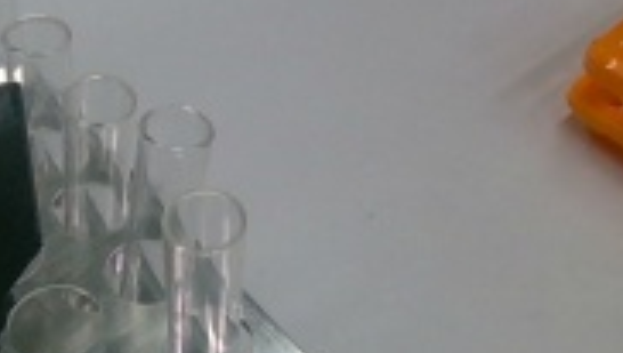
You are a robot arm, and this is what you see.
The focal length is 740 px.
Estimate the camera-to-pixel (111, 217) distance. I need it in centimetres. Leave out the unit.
18.1
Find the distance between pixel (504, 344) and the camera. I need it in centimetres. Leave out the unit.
26.1
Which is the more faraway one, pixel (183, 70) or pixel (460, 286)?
pixel (183, 70)
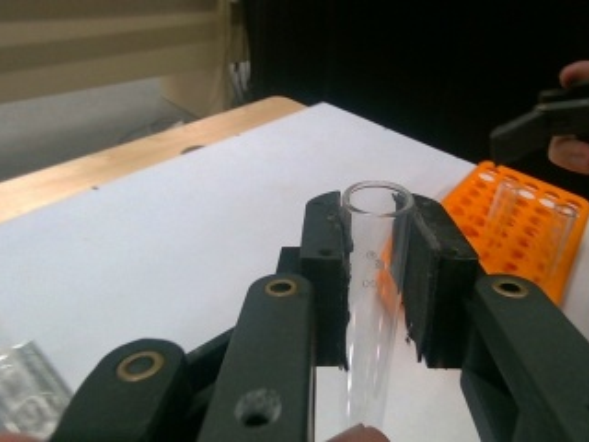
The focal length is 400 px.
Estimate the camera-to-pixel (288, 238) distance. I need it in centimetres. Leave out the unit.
39.0
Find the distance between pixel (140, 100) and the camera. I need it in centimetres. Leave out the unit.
215.5
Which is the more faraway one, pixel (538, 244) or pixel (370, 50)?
pixel (370, 50)
